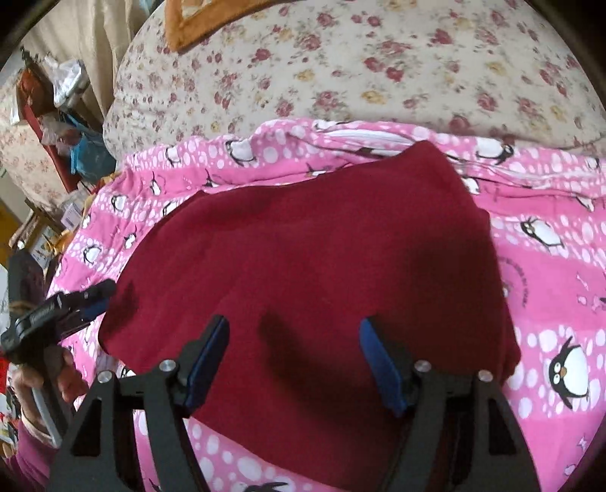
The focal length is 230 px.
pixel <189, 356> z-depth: 3 in
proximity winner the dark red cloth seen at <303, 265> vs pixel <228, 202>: the dark red cloth seen at <303, 265>
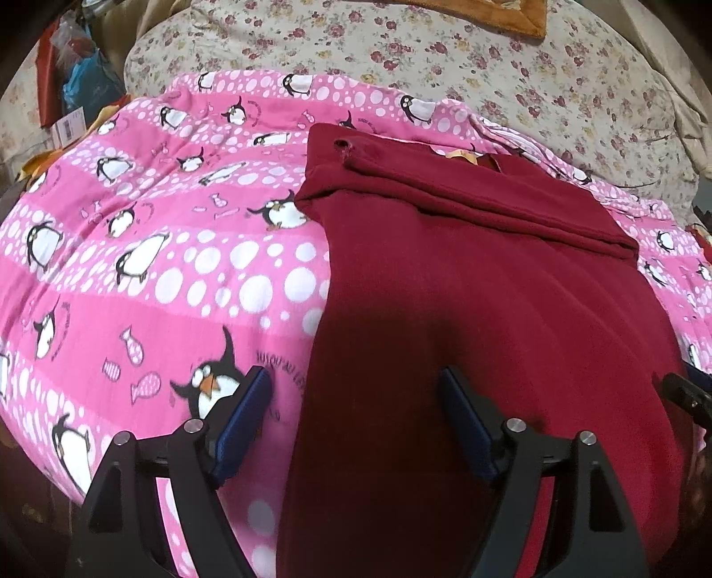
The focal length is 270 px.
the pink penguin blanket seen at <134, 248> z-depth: 6 in
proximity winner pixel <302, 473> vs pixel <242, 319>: pixel <302, 473>
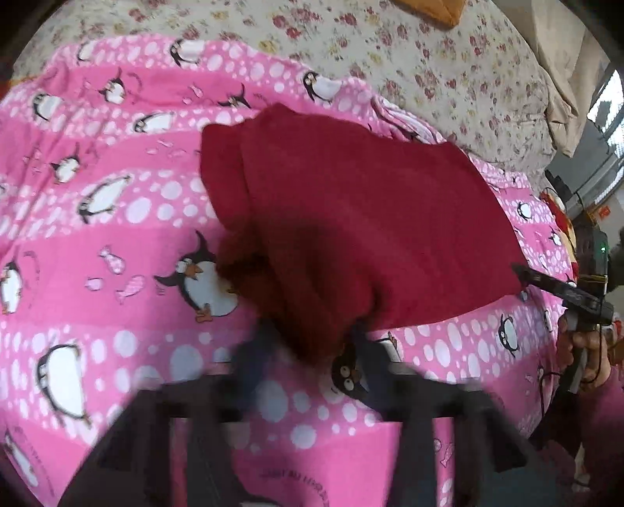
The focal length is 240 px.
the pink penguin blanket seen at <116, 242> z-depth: 5 in
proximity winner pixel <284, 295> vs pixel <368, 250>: pixel <284, 295>
